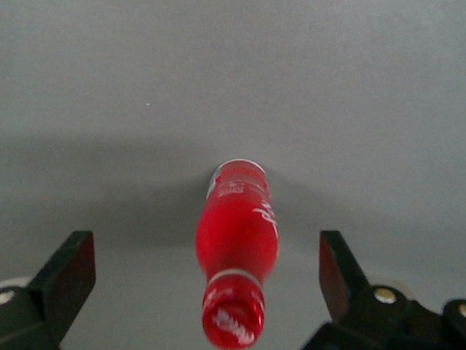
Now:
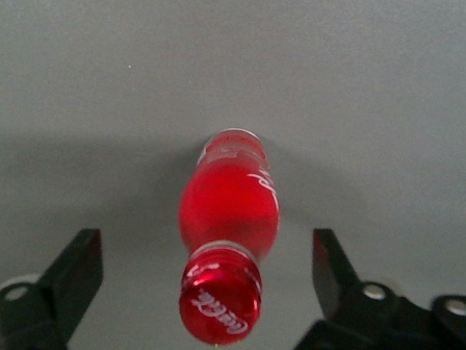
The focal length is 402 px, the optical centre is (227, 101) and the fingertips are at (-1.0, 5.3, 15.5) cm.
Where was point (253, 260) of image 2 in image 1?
[257, 285]
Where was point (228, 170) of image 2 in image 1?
[236, 205]
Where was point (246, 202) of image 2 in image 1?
[251, 234]
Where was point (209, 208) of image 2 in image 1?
[222, 239]
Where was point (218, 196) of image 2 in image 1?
[229, 229]
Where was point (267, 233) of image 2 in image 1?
[269, 260]
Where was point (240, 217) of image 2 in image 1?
[247, 247]
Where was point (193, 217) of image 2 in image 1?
[209, 246]
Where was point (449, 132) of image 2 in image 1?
[430, 162]
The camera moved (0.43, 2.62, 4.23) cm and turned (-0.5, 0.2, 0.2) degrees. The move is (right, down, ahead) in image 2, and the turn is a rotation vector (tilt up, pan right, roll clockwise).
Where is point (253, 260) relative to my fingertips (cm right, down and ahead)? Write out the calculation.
Match in image 1: (257, 285)
Lens distortion: small
Without the rotation = (257, 285) rotated by (0.5, -0.2, -0.2) degrees = (256, 281)
Parallax in y = 281 - 260 = 21 px
Pixels from centre = 281 - 101 = 180 px
Depth = (focal length * move down - pixels from centre * move ahead) / parallax = (402 * 2.62 - 180 * 4.23) / 21 = (1053.24 - 761.4) / 21 = 291.84 / 21 = 13.9 cm
Right of the camera = (x - centre x) * depth / focal length = (253 - 227) * 13.9 / 402 = 0.9 cm
Down from the camera = (y - centre y) * depth / focal length = (260 - 101) * 13.9 / 402 = 5.5 cm
Offset = (right, down, depth) - fingertips = (0.9, 5.5, 13.9) - (-1.0, 5.3, 15.5) = (1.9, 0.2, -1.6) cm
Between the fingers? yes
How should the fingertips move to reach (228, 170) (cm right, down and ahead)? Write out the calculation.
Match in image 1: (236, 205)
Lens distortion: small
Without the rotation = (236, 205) rotated by (0.5, -0.2, -0.2) degrees = (235, 201)
Parallax in y = 201 - 170 = 31 px
Pixels from centre = 201 - 101 = 100 px
Depth = (focal length * move down - pixels from centre * move ahead) / parallax = (402 * 2.62 - 100 * 4.23) / 31 = (1053.24 - 423) / 31 = 630.24 / 31 = 20.3 cm
Right of the camera = (x - centre x) * depth / focal length = (228 - 227) * 20.3 / 402 = 0.1 cm
Down from the camera = (y - centre y) * depth / focal length = (170 - 101) * 20.3 / 402 = 3.5 cm
Offset = (right, down, depth) - fingertips = (0.1, 3.5, 20.3) - (-1.0, 5.3, 15.5) = (1.1, -1.8, 4.8) cm
Between the fingers? no
